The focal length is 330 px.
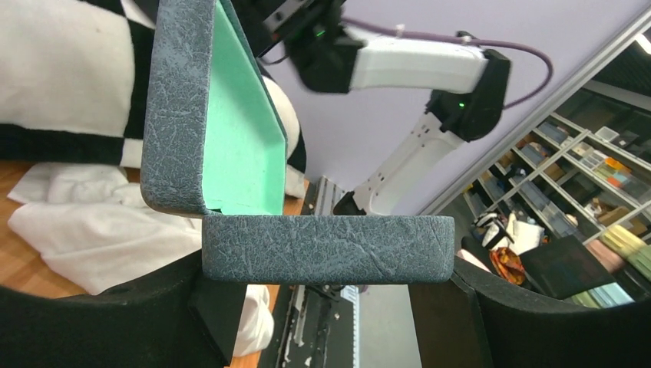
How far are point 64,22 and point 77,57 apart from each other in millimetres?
35

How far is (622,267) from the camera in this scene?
3.38 metres

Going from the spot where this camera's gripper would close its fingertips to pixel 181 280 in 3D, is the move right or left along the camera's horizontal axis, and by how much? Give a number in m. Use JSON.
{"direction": "left", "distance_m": 0.036}

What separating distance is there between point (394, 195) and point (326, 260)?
1.571 ft

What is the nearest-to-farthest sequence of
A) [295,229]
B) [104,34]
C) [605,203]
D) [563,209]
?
[295,229] < [104,34] < [605,203] < [563,209]

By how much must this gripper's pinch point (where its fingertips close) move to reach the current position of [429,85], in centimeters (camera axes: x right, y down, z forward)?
(12.2, -14.5, 25.9)

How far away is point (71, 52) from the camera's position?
0.35 metres

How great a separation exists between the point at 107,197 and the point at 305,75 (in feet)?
0.96

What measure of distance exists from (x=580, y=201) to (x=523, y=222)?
0.83 metres

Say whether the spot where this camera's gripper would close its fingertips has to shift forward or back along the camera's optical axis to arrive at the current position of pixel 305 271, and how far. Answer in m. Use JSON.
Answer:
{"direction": "back", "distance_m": 0.071}

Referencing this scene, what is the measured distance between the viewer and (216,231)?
0.08 m

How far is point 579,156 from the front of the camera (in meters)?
4.42

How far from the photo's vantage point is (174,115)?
3.30 inches

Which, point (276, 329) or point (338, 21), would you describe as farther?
point (276, 329)

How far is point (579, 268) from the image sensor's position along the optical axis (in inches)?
88.45

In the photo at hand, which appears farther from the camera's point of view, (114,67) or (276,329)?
(276,329)

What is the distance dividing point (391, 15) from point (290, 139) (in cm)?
37.9

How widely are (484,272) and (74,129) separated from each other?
1.470 feet

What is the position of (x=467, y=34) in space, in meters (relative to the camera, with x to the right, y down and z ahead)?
(0.181, -0.204, 0.438)

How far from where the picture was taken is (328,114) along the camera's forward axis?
840 millimetres

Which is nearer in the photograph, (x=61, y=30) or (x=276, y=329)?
(x=61, y=30)

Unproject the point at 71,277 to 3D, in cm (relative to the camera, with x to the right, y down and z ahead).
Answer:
(-26.8, 9.3, 33.7)

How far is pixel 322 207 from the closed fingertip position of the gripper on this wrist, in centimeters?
65.5

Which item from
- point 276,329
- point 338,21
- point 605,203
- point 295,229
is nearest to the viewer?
point 295,229

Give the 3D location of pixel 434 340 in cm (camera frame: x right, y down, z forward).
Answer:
(2.7, 4.0, 8.5)

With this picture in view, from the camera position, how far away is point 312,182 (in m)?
0.93

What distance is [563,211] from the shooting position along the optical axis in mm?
4191
